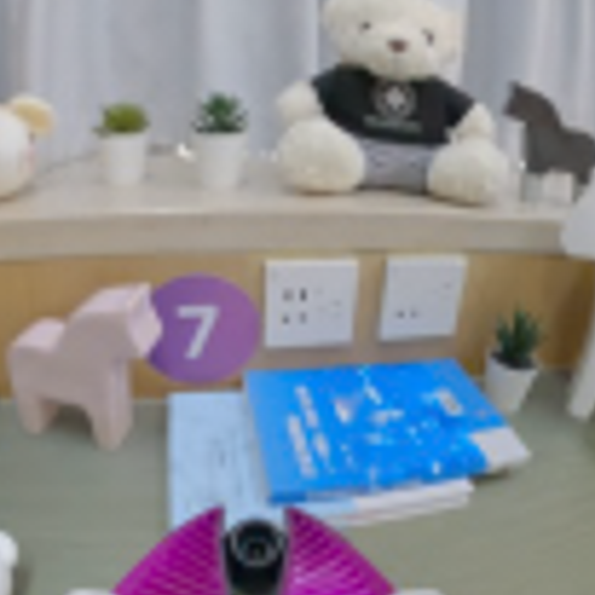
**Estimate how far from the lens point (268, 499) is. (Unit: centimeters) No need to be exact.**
Maybe 36 centimeters.

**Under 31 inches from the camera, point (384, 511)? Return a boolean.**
true

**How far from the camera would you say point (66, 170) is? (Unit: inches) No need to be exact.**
Estimated at 25 inches.

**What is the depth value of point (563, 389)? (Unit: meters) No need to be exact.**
Looks like 0.55 meters.

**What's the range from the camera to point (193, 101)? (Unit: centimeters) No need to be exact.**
Depth: 77 centimeters.

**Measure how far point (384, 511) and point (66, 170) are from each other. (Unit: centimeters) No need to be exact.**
approx 58 centimeters

